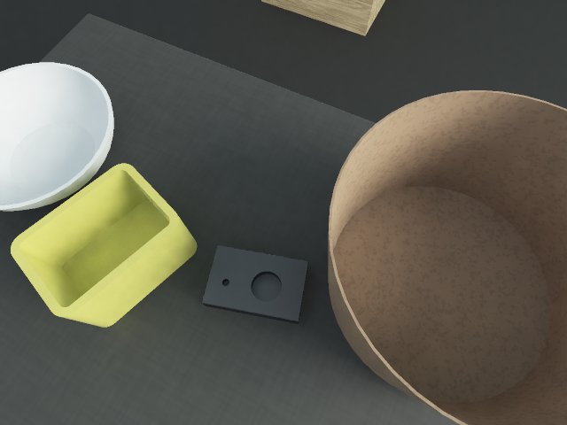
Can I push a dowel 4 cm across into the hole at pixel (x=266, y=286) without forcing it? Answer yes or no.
no
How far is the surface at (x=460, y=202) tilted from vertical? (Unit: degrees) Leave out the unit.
90
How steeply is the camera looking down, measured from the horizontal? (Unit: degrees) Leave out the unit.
66
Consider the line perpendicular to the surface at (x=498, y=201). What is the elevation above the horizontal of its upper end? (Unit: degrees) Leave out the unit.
6
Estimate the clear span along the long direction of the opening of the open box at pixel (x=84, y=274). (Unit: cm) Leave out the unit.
8
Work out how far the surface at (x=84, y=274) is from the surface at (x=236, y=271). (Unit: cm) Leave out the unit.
11
